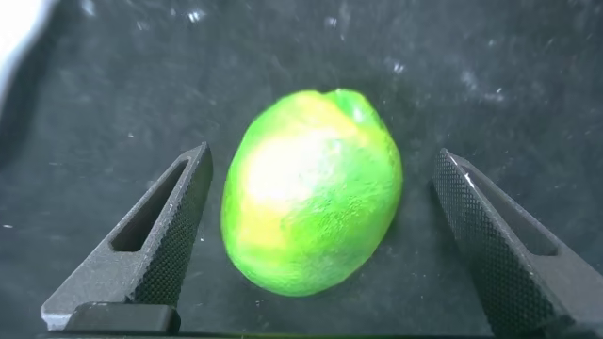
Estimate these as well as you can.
> which of the green lime seen at (311, 217) and pixel (224, 82) does the camera see from farther away
pixel (224, 82)
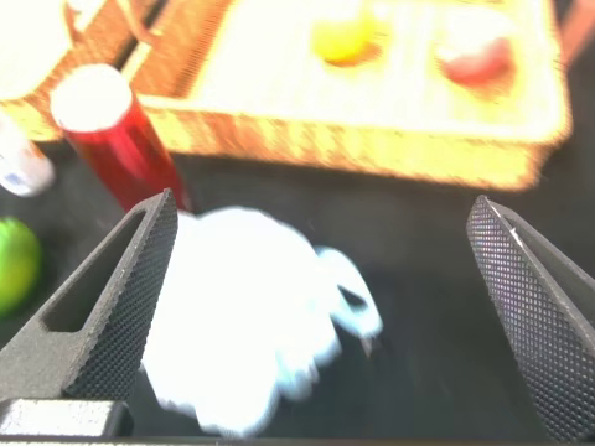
> which of the pouf seen at (233, 322) and pixel (428, 68) does the camera see from farther away
pixel (428, 68)
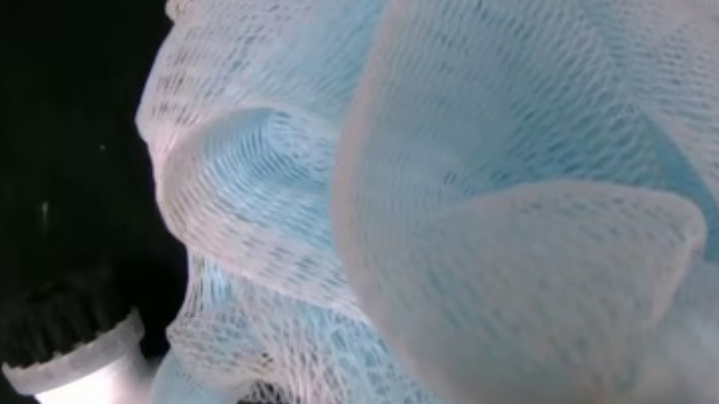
> which of pixel (503, 268) and pixel (33, 57) does the camera see from farther away
pixel (33, 57)
